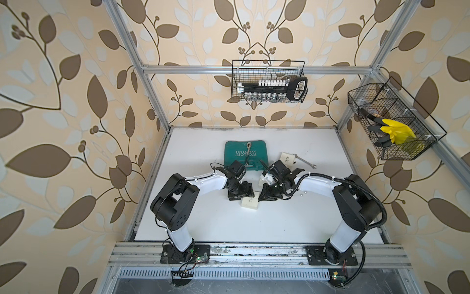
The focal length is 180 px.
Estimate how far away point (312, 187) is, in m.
0.592
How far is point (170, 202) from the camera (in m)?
0.489
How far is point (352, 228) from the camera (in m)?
0.498
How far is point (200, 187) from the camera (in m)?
0.521
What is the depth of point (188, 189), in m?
0.488
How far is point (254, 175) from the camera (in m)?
0.991
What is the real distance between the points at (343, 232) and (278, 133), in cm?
74.7
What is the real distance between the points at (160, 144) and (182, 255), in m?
0.773
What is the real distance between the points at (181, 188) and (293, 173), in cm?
41.1
